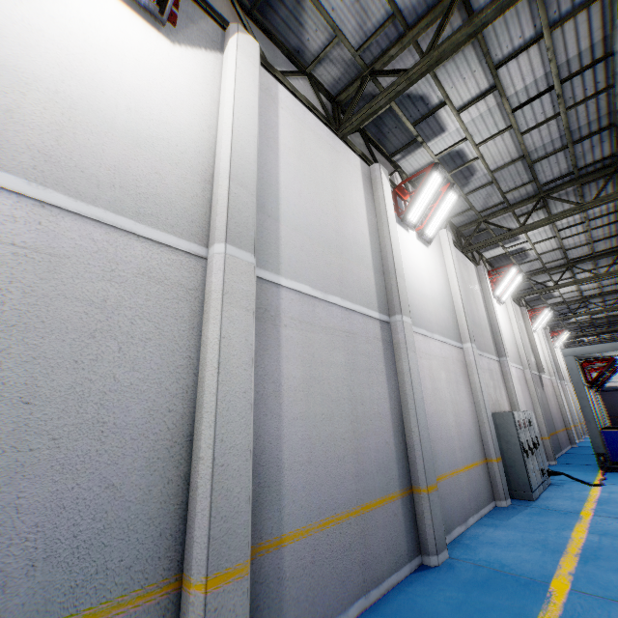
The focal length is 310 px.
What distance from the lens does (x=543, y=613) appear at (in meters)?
3.60

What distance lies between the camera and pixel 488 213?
37.9ft

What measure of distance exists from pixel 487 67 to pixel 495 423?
8927 mm

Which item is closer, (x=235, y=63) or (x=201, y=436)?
(x=201, y=436)

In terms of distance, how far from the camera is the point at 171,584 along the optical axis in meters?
2.46

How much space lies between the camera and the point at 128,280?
284 cm

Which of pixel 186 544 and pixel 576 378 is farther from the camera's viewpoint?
pixel 576 378

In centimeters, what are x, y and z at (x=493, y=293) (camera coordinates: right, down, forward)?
(793, -68, 1326)

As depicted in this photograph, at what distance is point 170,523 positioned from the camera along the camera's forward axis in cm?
257

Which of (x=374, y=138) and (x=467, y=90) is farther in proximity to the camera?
(x=374, y=138)

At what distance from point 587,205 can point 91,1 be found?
12.6 m

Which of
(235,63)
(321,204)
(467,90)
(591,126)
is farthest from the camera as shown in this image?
(591,126)

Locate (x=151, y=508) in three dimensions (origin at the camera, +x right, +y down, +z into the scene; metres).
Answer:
(-1.28, 1.61, 2.50)

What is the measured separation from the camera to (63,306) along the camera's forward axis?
7.98 ft

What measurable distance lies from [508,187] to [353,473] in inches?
414

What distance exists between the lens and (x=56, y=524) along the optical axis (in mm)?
2090

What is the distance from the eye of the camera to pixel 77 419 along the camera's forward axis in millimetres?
2314

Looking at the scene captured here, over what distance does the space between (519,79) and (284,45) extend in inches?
206

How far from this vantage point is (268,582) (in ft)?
9.98

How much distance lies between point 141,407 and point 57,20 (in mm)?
3779

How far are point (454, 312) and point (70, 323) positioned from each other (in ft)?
30.6

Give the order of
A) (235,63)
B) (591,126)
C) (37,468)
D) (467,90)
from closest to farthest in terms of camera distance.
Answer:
1. (37,468)
2. (235,63)
3. (467,90)
4. (591,126)

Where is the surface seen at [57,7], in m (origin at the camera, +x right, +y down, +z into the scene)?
(-2.46, -2.95, 3.03)
